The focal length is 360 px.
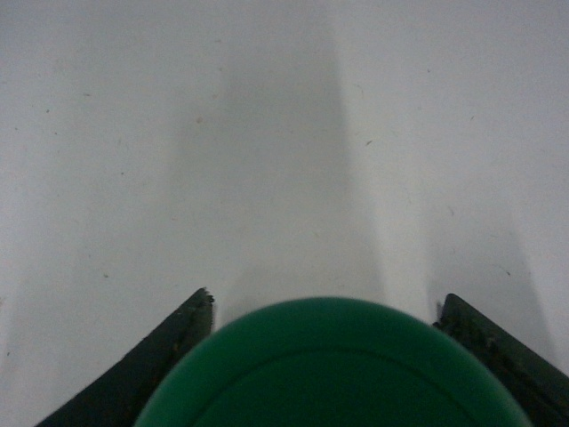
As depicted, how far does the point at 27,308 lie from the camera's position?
0.348ft

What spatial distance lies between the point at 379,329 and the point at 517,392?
32 millimetres

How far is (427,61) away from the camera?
13.6 cm

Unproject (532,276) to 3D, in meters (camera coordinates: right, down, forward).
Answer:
(0.073, 0.016, 0.107)

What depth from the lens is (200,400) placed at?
57mm

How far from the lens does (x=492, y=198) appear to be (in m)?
0.12

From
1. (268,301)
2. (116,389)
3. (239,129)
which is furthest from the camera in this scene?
(239,129)

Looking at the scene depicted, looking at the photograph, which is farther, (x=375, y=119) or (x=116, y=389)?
(x=375, y=119)

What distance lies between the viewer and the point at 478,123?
0.13m

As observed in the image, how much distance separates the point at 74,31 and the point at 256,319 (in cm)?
14.7

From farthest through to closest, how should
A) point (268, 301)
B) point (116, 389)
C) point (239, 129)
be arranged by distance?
point (239, 129), point (268, 301), point (116, 389)

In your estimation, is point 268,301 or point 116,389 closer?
point 116,389

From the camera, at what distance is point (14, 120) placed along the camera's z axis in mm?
129

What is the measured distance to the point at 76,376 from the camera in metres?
0.10

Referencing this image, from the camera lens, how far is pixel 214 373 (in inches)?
2.34

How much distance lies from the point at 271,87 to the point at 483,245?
0.09 metres

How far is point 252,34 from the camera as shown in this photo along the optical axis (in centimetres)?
14.2

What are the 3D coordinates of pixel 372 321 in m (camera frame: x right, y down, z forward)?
(0.015, 0.019, 0.067)

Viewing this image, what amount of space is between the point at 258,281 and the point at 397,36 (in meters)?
0.11

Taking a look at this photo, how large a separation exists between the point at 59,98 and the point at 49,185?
0.04 m

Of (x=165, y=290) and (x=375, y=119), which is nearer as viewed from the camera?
(x=165, y=290)

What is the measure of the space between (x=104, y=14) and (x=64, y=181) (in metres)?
0.08

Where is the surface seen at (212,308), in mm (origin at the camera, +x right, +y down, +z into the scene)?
(-22, 24, 100)
